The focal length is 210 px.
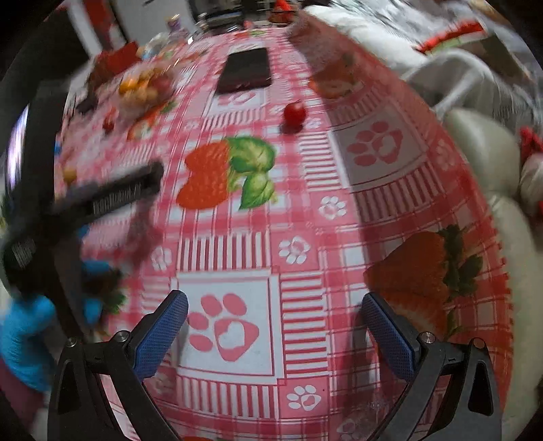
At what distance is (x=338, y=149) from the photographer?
15.9 cm

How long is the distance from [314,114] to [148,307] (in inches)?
8.75

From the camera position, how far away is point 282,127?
177mm

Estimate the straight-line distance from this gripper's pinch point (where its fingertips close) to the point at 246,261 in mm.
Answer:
26

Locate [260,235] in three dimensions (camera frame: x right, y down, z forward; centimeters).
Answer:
(-0.9, 0.2, 13.8)

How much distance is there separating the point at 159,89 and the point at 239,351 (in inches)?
12.70

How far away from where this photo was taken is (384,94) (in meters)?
0.13

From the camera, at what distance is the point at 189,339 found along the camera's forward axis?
0.376ft

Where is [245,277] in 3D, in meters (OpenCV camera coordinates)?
(-0.018, 0.029, 0.128)

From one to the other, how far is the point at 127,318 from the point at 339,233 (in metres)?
0.17

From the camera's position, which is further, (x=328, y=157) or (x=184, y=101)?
(x=184, y=101)

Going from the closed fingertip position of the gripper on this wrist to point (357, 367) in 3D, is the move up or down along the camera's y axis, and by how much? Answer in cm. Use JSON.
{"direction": "down", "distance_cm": 4.3}

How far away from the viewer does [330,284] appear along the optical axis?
12.0 cm

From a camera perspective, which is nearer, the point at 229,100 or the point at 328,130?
the point at 328,130

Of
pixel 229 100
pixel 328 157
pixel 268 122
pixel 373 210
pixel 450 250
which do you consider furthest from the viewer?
pixel 229 100

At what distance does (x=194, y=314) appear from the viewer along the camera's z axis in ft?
0.40

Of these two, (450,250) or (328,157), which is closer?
(450,250)

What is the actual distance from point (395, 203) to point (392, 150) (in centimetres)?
4.2

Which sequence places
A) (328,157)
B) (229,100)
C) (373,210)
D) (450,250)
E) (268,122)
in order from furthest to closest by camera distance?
(229,100), (268,122), (328,157), (373,210), (450,250)

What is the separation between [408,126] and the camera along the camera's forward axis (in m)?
0.11

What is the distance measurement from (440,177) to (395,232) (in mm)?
47

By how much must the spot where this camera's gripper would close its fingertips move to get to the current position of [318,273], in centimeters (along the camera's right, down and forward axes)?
(2.6, -1.1, -0.6)

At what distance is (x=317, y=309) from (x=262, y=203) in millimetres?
80

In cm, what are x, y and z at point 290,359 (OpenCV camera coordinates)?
(1.0, 7.4, 10.5)

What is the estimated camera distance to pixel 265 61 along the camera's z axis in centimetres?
23.3

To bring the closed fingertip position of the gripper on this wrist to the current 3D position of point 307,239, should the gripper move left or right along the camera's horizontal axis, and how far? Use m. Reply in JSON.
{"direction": "right", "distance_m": 0.020}

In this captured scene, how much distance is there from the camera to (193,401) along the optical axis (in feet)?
0.31
